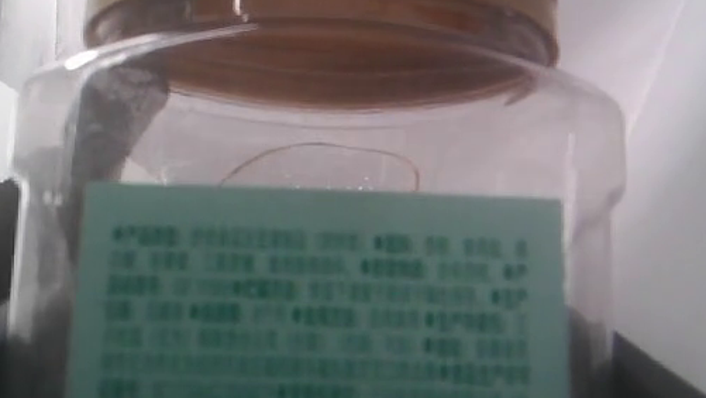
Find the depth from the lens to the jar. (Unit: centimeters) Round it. 9 cm
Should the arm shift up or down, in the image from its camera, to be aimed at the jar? Up
